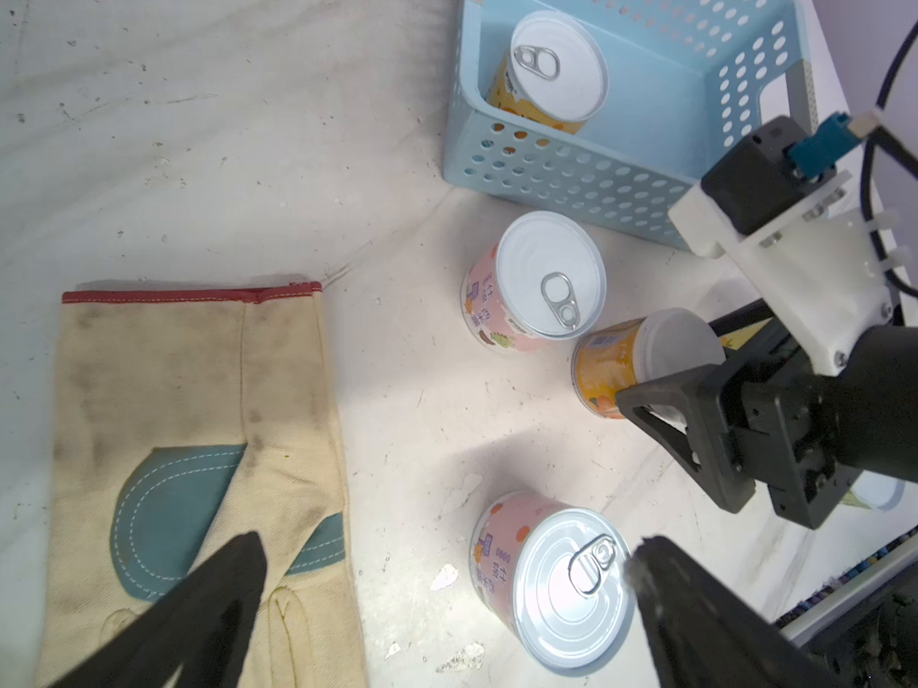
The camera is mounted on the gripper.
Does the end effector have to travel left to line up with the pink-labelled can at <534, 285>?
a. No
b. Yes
a. No
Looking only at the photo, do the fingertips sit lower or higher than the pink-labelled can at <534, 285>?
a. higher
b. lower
b. lower
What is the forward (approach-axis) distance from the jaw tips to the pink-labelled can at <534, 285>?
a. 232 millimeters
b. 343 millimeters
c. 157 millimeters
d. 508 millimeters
c. 157 millimeters
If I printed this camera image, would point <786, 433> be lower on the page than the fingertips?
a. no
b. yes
a. no
